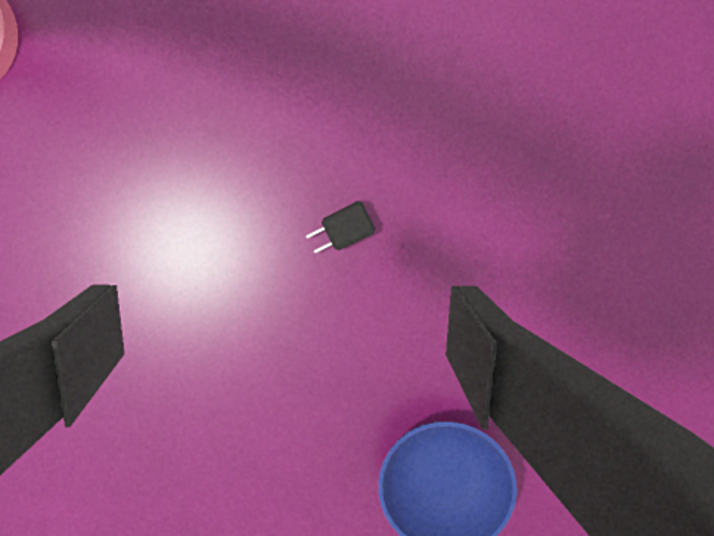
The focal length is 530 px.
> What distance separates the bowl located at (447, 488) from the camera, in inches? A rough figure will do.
About 17 inches
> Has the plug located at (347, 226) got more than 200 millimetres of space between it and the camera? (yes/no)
Yes
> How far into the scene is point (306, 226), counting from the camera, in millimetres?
About 414 millimetres
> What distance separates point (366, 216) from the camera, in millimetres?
About 395 millimetres
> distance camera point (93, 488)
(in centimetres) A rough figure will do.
About 43 centimetres
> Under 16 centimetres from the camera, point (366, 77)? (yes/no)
No
